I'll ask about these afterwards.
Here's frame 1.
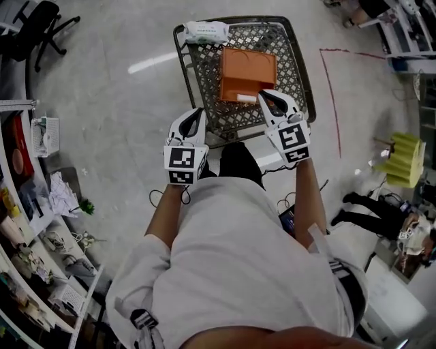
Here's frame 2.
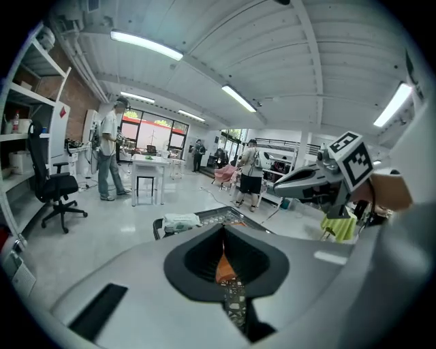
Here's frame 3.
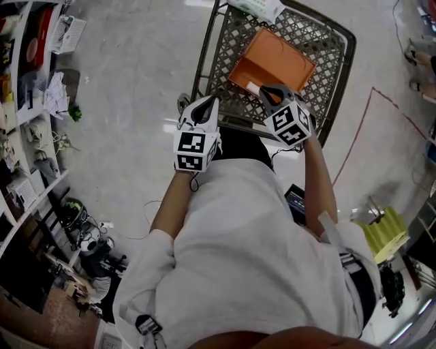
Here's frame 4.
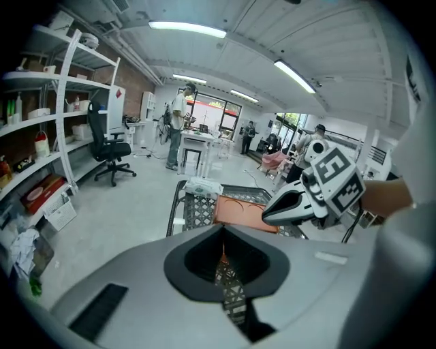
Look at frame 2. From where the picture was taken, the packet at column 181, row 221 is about forty-six centimetres away.
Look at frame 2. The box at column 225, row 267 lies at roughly thirty-one centimetres from the camera.
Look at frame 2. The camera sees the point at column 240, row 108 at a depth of three hundred nineteen centimetres.
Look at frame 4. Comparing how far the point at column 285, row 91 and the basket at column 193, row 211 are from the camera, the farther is the point at column 285, row 91.
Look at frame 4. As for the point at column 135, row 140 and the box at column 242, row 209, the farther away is the point at column 135, row 140.
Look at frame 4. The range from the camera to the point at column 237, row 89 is three hundred fifty-one centimetres.
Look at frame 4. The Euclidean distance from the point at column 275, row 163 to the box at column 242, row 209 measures three hundred nine centimetres.
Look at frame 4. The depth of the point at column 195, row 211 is forty-two centimetres.
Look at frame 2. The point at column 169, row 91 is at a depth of two hundred sixty-nine centimetres.
